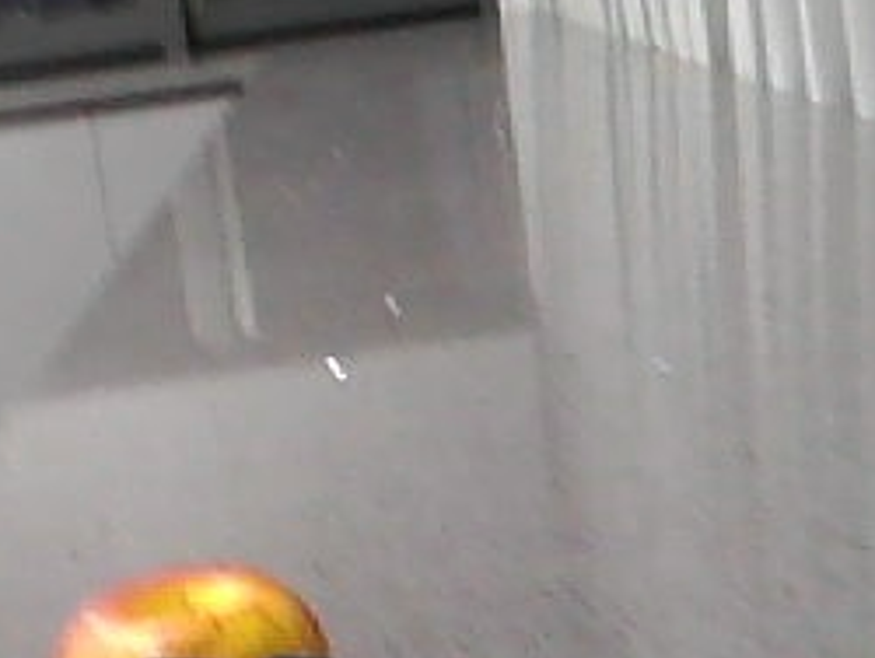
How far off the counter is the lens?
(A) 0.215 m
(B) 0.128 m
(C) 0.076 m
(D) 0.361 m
(A)
